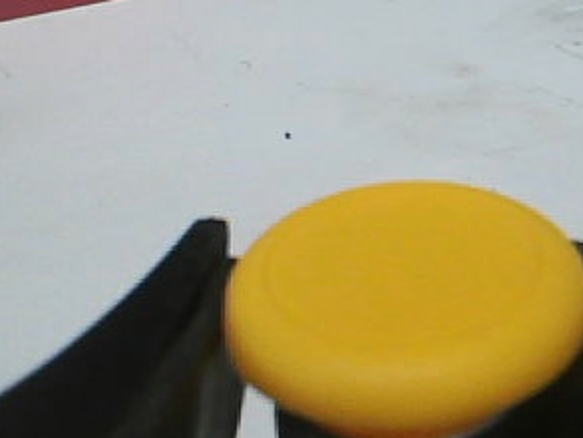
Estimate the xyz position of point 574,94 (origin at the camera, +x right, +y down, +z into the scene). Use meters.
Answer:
(0.068, -0.030, 0.229)

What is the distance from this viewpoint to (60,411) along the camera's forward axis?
0.080 metres

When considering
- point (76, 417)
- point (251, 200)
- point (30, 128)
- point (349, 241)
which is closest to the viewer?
point (76, 417)

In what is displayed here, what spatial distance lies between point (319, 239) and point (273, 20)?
0.169m

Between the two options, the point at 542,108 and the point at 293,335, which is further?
the point at 542,108

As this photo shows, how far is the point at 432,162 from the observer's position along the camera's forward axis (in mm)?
219

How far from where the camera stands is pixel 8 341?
0.200 meters

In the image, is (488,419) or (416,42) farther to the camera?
(416,42)

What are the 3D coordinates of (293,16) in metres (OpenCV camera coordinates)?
(0.000, -0.055, 0.266)

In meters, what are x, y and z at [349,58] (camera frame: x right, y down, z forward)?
(0.015, -0.041, 0.250)

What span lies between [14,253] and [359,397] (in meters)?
0.143

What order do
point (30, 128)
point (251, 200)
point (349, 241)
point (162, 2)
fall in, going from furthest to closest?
point (162, 2)
point (30, 128)
point (251, 200)
point (349, 241)

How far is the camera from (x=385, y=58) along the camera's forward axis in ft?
0.813

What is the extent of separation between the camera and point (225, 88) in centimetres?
24.7

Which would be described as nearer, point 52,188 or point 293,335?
point 293,335

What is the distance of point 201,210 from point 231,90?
0.135 feet

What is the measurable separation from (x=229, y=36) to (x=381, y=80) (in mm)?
46

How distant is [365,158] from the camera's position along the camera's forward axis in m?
0.223

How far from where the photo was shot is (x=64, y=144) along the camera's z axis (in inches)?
9.44

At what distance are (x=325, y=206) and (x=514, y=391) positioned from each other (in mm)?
32

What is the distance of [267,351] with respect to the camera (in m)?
0.094

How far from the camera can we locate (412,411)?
0.088 meters

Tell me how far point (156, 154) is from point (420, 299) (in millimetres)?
146
